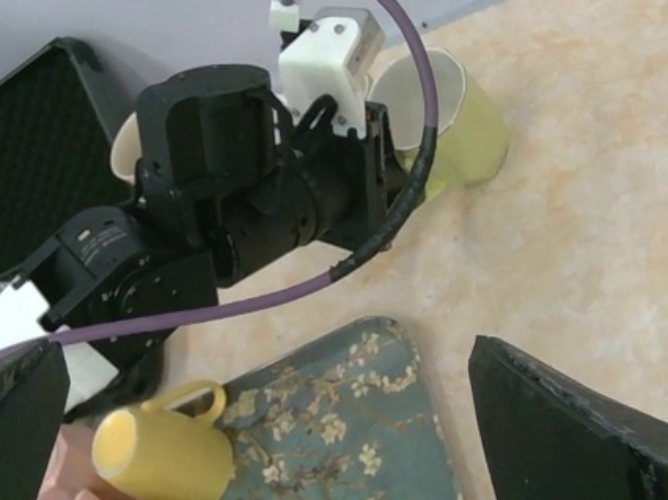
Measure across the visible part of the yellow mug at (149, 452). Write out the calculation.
True size ≈ 11.8 cm
Edges: (93, 459), (229, 443)
Size in pixels = √((229 − 93)² + (459 − 443)²) = 137 px
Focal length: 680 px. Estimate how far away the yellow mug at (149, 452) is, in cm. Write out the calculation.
Depth = focal length × true size ÷ size in pixels = 680 × 11.8 ÷ 137 = 58.6 cm
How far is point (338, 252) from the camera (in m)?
0.636
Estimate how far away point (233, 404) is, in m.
0.631
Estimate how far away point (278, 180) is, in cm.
38.7
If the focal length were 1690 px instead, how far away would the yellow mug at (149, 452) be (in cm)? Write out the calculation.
Depth = focal length × true size ÷ size in pixels = 1690 × 11.8 ÷ 137 = 145.6 cm
